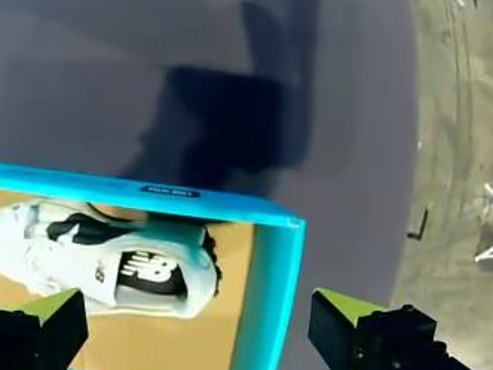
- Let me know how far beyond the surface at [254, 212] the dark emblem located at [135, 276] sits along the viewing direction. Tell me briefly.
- Depth difference is 5.8 centimeters.
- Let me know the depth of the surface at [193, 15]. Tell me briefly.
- Around 35.4 centimeters.
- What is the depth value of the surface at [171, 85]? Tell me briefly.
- 35.6 centimeters.
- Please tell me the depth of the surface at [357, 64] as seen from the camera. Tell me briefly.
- Roughly 39.8 centimeters from the viewpoint.
